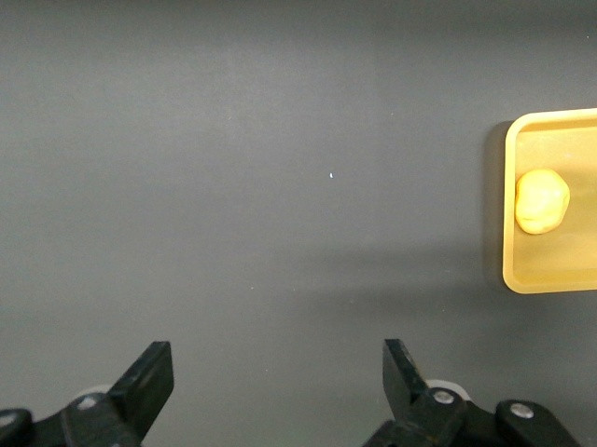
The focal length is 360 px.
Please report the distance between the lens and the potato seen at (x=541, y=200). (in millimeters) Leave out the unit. 496
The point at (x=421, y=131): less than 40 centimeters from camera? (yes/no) No.
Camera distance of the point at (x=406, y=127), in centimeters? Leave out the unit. 53
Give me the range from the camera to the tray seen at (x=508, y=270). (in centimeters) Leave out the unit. 53
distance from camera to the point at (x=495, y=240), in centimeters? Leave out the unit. 55
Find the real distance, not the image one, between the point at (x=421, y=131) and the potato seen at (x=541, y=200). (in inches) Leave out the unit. 8
